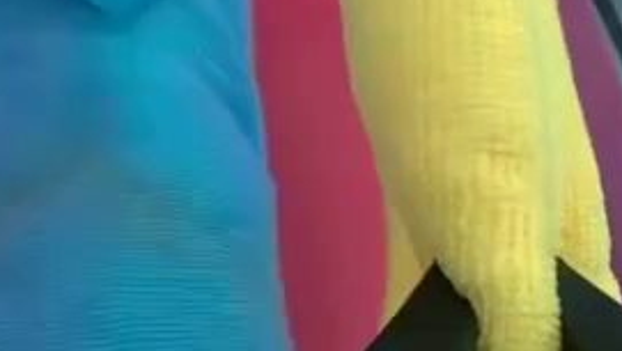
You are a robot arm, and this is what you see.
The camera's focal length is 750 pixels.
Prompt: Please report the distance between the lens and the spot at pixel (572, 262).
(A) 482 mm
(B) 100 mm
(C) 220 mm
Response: (B)

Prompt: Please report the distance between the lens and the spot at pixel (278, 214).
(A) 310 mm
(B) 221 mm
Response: (B)

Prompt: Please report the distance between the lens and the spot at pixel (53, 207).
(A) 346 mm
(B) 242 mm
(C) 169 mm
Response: (C)

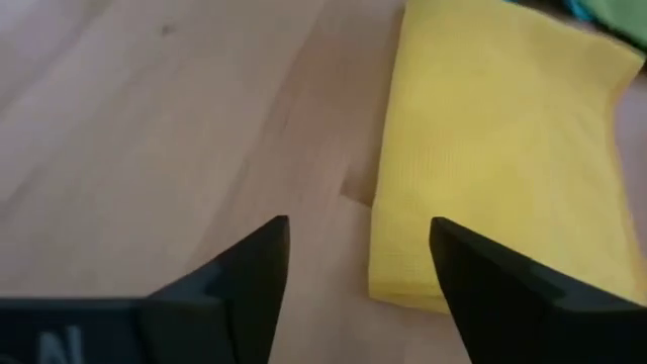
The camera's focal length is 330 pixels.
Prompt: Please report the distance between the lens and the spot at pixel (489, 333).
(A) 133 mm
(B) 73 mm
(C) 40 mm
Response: (B)

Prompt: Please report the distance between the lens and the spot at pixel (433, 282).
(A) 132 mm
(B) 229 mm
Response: (A)

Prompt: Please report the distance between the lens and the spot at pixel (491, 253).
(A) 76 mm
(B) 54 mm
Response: (A)

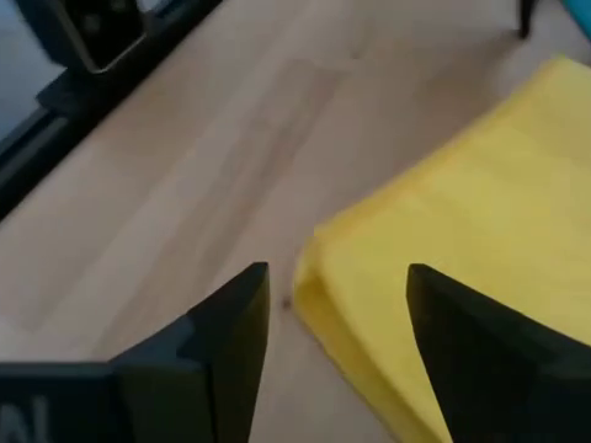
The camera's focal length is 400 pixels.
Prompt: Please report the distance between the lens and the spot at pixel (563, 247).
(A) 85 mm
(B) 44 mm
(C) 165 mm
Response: (C)

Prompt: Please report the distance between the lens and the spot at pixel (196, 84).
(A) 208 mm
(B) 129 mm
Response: (A)

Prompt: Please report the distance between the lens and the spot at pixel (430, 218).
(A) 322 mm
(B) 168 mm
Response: (B)

